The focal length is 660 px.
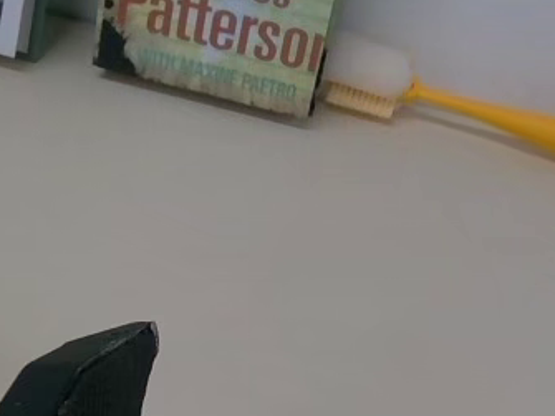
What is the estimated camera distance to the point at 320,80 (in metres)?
0.521

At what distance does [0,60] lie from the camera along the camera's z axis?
1.700 ft

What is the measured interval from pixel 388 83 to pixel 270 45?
0.340 feet

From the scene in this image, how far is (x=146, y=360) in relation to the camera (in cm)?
9.7

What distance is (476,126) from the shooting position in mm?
550

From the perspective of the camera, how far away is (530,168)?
506 mm

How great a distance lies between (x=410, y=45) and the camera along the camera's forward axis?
1.870ft

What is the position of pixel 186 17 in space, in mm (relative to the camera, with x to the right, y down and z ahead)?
(-65, -138, 500)

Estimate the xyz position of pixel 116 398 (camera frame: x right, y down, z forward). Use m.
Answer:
(-0.021, 0.025, 0.085)

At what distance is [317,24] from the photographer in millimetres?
492

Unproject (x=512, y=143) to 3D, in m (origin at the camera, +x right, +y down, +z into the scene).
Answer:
(0.195, -0.053, 0.538)

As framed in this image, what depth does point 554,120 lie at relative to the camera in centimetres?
52.9

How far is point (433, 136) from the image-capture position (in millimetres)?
523
